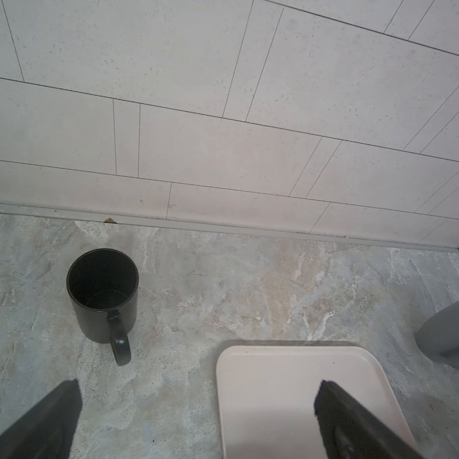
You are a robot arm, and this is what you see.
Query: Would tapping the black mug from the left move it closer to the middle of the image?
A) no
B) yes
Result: B
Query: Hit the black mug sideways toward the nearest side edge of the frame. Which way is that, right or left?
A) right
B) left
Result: B
